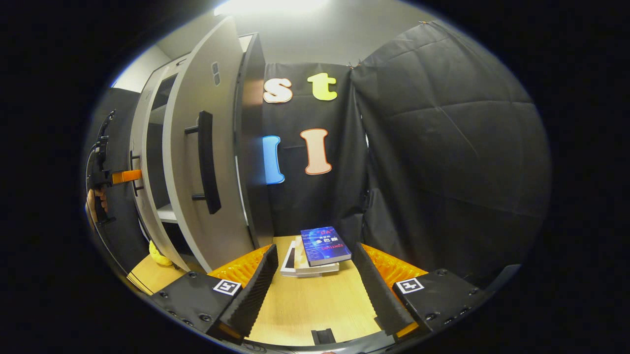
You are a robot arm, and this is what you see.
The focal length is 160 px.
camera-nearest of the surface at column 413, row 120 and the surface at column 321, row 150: the surface at column 413, row 120
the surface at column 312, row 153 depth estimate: 1005mm
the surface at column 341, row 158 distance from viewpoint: 1057mm
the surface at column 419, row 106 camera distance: 492mm
